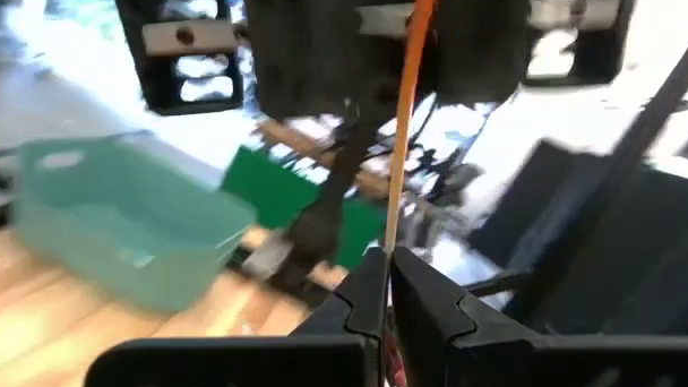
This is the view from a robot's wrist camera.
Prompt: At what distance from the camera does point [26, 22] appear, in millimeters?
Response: Approximately 3716 mm.

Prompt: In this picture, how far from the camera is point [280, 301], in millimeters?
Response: It's 610 mm away.

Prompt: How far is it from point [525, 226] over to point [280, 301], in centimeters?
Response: Just about 376.6 cm.

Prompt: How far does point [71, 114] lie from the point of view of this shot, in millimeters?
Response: It's about 2927 mm away.

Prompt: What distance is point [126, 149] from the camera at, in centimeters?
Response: The depth is 58.0 cm.

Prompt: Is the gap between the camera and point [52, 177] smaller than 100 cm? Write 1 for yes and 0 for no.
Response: 1

